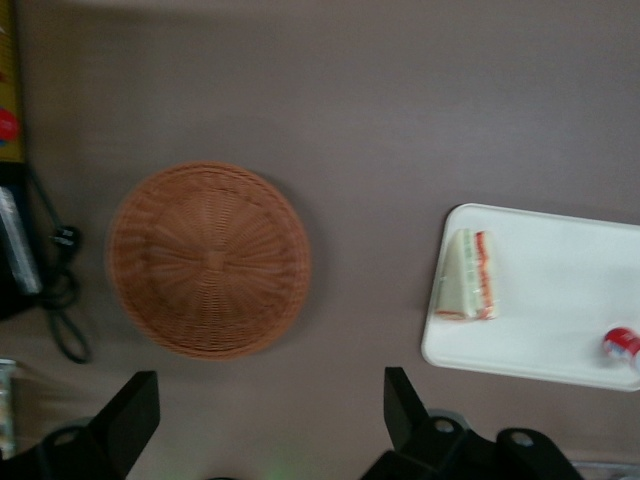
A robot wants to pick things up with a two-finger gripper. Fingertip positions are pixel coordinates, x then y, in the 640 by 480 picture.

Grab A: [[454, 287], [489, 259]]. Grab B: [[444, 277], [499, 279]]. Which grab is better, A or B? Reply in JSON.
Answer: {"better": "B", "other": "slips"}

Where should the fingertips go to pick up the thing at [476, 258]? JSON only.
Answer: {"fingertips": [[448, 288], [504, 302]]}

